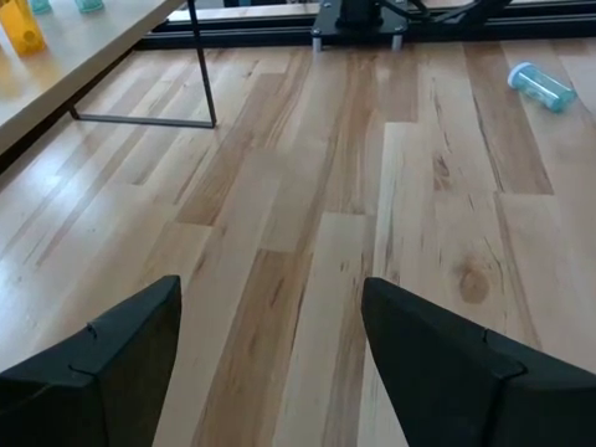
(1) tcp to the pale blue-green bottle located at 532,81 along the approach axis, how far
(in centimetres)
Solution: 33.7 cm from the fingertips.
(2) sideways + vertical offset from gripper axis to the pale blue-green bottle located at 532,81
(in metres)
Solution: Move 0.283 m to the right and 0.056 m up.
